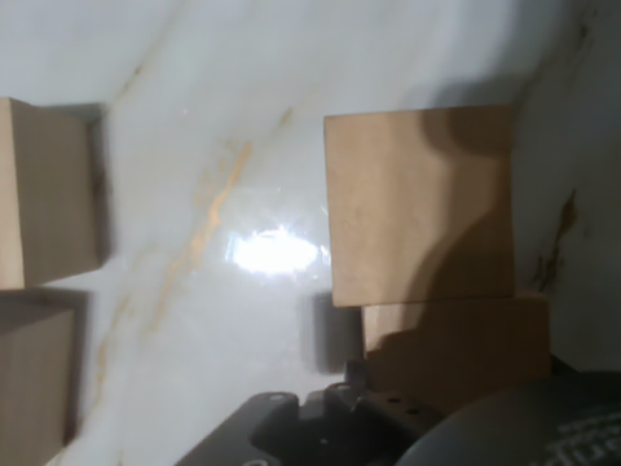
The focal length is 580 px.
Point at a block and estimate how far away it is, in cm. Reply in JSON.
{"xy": [10, 231], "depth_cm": 18.4}
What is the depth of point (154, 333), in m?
0.24
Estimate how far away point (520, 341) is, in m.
0.17
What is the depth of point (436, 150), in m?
0.18
